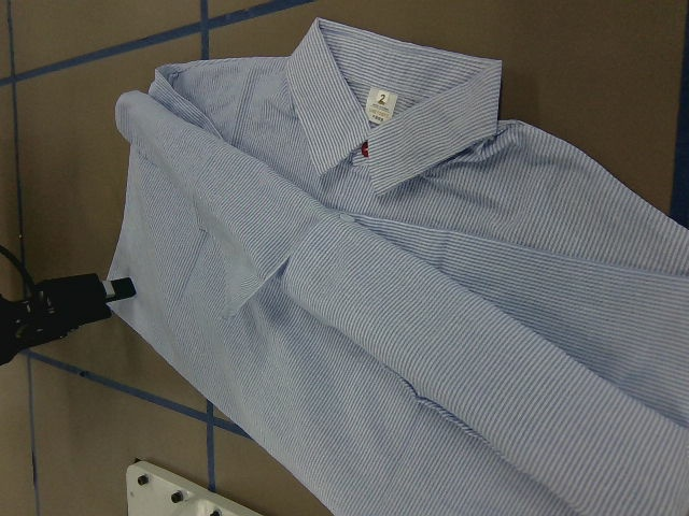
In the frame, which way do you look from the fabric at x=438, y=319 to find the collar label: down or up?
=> Up.
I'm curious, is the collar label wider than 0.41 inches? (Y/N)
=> Y.
